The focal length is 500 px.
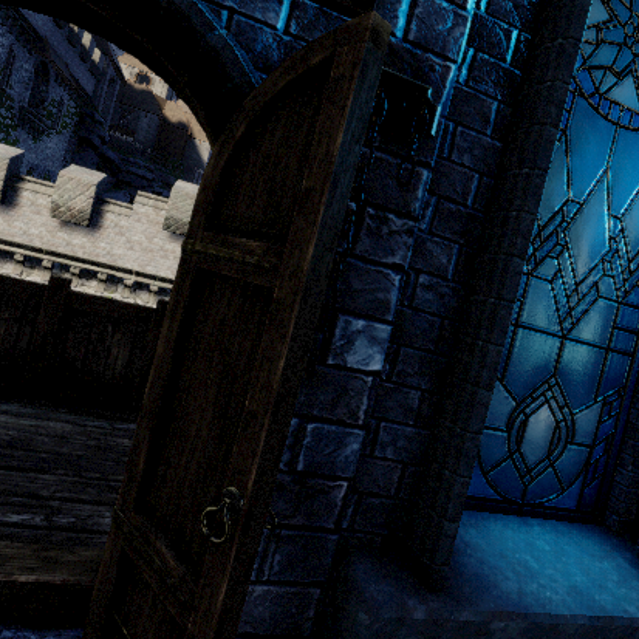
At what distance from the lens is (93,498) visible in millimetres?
3685

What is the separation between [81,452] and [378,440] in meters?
3.01

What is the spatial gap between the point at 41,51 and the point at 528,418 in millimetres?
38612

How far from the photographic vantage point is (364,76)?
4.98 ft

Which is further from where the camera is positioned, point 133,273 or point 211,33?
point 133,273

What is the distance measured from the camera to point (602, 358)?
2.99 meters

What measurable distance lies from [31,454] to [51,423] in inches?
28.2

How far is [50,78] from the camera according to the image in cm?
3649

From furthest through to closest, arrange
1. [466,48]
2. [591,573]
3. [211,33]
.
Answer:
[591,573] > [466,48] > [211,33]

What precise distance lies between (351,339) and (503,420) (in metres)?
1.32

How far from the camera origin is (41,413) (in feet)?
16.4

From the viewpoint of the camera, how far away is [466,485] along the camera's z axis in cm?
214

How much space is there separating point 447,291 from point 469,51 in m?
1.14

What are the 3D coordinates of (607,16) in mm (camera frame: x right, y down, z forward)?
(1756, -1849, 2727)

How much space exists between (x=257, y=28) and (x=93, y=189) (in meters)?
20.8

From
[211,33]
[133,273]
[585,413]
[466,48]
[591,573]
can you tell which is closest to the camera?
[211,33]

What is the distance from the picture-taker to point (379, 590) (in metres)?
2.12

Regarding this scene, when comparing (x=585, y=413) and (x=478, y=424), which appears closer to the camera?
(x=478, y=424)

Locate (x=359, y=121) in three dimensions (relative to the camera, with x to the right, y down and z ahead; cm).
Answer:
(14, -63, 155)

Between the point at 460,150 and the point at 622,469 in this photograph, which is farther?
the point at 622,469

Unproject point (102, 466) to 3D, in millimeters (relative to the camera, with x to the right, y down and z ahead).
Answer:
(-1644, 1135, 4185)

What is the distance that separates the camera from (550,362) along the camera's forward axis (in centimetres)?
292

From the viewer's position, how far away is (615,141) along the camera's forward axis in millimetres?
2832
